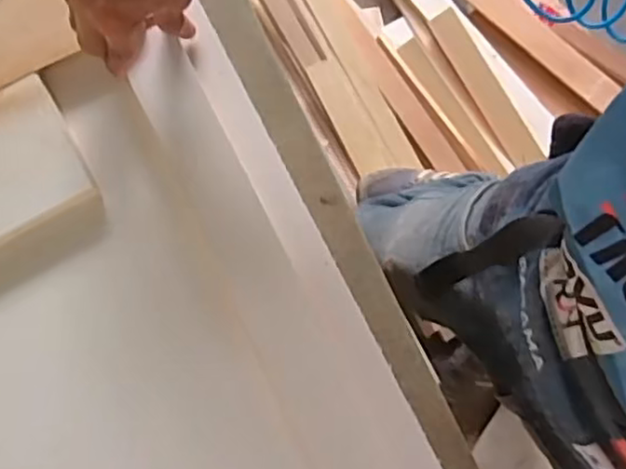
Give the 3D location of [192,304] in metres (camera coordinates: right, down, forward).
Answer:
(-0.092, 0.054, 0.524)

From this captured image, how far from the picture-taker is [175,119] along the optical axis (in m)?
0.54

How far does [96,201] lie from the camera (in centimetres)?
53.1

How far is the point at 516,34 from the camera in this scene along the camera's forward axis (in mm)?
1309

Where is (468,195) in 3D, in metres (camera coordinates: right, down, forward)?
(0.141, -0.035, 0.582)

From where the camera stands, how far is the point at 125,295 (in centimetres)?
52.5

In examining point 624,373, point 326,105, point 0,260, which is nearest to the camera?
point 624,373

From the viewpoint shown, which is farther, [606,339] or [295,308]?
[295,308]

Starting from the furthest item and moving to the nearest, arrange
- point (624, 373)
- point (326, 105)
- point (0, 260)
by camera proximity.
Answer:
1. point (326, 105)
2. point (0, 260)
3. point (624, 373)

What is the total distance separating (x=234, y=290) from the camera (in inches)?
20.71

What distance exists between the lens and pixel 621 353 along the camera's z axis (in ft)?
1.21

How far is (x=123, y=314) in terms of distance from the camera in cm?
52.3

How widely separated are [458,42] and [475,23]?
0.06 m

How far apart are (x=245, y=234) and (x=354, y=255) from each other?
0.09 meters

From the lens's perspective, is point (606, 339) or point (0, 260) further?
point (0, 260)

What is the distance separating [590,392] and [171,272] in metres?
0.32

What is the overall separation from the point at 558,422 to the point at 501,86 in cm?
97.8

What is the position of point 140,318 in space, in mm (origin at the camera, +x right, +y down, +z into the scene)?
(-132, 65, 522)

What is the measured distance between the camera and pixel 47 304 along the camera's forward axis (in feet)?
1.72

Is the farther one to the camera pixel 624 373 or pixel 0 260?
pixel 0 260

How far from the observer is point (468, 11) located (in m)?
1.36

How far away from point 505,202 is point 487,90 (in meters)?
0.86

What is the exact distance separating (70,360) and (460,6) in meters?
1.14
